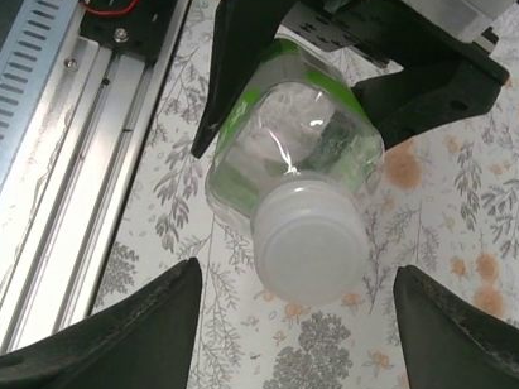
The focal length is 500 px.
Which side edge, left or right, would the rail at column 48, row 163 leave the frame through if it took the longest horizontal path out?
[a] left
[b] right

b

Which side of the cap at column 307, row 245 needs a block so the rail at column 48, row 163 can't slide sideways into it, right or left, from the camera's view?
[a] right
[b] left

b

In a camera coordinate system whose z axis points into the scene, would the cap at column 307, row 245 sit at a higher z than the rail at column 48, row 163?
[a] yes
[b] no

b

